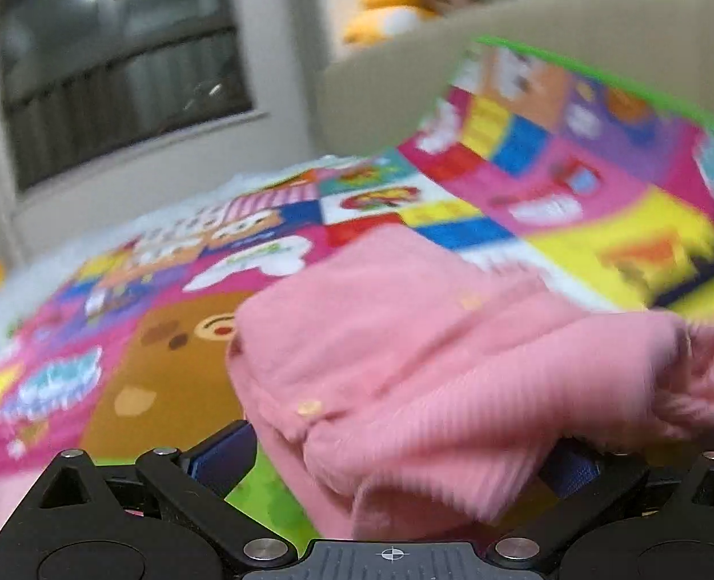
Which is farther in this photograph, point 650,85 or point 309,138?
point 309,138

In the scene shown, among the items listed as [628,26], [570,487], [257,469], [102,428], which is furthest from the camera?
[628,26]

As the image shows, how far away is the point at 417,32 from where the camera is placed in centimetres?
79.3

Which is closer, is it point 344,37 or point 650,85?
point 650,85

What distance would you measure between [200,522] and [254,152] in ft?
7.411

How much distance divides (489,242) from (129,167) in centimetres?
207.3

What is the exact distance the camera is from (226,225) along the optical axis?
0.734 meters

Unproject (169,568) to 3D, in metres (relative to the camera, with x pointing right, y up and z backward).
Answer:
(-0.030, -0.042, -0.050)

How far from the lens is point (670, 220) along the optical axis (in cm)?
35.0

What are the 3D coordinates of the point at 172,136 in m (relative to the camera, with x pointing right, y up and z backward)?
(-0.958, 0.796, -1.947)

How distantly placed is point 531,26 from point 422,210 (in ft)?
1.154

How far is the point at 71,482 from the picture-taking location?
0.245ft

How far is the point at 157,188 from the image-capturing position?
1989 mm

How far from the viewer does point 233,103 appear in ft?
6.892

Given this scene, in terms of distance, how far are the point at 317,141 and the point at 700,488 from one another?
2277 millimetres

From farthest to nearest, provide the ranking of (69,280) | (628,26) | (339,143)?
(339,143), (69,280), (628,26)

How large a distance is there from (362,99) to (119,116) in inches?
62.06

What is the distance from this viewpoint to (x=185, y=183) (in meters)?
2.039

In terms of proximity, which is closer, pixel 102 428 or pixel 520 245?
pixel 102 428

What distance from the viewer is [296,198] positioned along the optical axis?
78.7 cm

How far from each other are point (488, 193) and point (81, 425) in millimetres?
553

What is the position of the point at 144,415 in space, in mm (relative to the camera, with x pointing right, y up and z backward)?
(-142, -79, -247)

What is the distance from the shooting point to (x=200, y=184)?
6.786 ft
